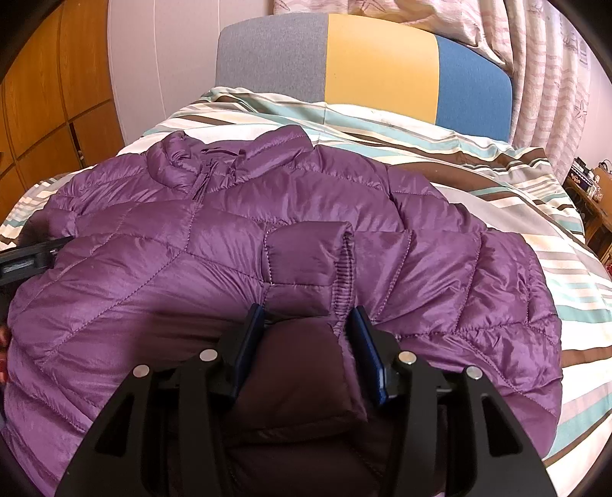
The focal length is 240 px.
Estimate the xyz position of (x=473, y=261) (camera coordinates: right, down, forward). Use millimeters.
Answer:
(106, 3, 123)

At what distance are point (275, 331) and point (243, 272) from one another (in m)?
0.036

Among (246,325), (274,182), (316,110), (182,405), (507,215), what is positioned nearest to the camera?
(182,405)

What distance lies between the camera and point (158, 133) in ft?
1.327

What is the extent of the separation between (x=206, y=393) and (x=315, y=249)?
0.252ft

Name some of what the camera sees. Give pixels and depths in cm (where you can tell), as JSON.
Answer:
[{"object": "bed", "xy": [536, 229]}, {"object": "sleeve cuff", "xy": [306, 264], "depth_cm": 11.1}]

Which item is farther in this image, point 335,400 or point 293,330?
point 293,330

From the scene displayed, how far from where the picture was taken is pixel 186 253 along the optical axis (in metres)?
0.117

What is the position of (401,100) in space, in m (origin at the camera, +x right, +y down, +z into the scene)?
(0.305, -0.496, 0.586)

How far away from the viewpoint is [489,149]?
0.565 m

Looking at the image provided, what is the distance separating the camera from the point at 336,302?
0.109 metres

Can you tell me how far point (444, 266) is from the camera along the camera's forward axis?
0.119 meters

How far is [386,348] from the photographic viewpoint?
0.260 ft

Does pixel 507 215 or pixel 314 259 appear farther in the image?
pixel 507 215

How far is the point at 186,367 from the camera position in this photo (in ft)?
0.209

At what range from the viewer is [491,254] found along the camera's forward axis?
12.4 centimetres

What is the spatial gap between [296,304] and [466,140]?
0.814 metres

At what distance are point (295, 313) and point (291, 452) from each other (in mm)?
65
